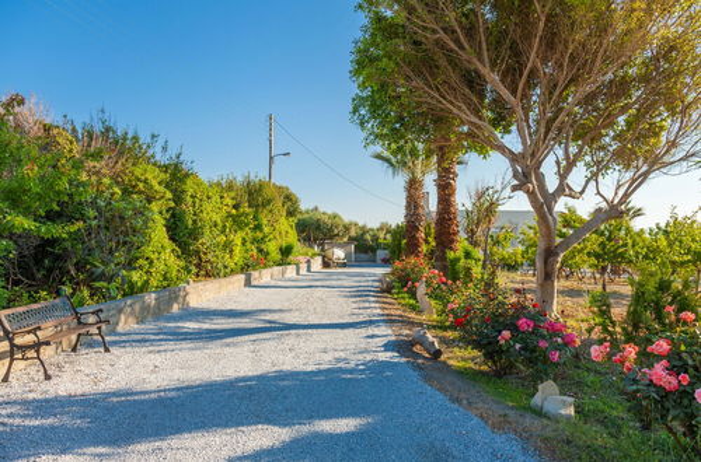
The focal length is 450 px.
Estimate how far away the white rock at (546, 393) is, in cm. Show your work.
Edges: (530, 405), (557, 384)
Physical span ≈ 33.1 cm
Span in pixels = √((557 - 530)² + (405 - 384)²) = 34 px
Depth = focal length · physical span / span in pixels = 450 · 33.1 / 34 = 438.1 cm
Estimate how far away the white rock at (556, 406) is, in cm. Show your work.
Edges: (542, 407), (574, 407)
Physical span ≈ 30.5 cm
Span in pixels = 574 - 542 = 32 px
Depth = focal length · physical span / span in pixels = 450 · 30.5 / 32 = 428.9 cm
